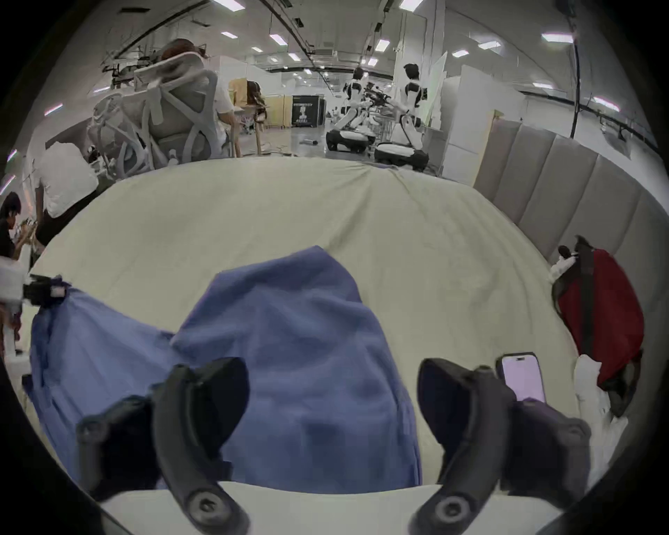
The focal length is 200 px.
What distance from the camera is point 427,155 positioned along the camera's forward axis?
6.913 ft

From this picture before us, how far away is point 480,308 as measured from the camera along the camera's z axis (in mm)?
213

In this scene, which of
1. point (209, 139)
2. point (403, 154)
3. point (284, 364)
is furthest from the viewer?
point (403, 154)

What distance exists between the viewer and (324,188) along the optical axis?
43.8 centimetres

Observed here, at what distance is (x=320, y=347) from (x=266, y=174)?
51.6cm

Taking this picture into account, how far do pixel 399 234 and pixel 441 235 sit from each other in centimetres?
9.1

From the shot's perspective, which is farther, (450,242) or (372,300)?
(450,242)

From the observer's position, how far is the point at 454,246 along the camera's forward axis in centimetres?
31.2

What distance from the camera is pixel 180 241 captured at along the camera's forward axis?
263 millimetres

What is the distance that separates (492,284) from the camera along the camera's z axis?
248 mm

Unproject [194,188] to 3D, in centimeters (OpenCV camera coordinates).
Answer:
(-38.6, -21.7, 42.9)

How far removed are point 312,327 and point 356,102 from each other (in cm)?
341.7

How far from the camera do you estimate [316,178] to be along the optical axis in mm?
493

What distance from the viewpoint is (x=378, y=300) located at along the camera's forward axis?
0.216 metres

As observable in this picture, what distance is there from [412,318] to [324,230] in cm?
18.7

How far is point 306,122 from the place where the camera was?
5175 mm

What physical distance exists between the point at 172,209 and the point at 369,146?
341.8 cm

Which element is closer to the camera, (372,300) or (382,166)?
(372,300)

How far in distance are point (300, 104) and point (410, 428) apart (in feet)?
23.345

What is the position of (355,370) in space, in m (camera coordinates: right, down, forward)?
(0.018, 0.085, 0.150)

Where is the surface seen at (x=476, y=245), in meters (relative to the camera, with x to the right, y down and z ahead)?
(0.278, -0.044, 0.323)

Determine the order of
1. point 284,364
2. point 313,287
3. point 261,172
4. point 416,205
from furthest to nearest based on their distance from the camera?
point 261,172 > point 416,205 > point 313,287 > point 284,364

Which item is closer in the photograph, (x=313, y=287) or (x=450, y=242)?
(x=313, y=287)
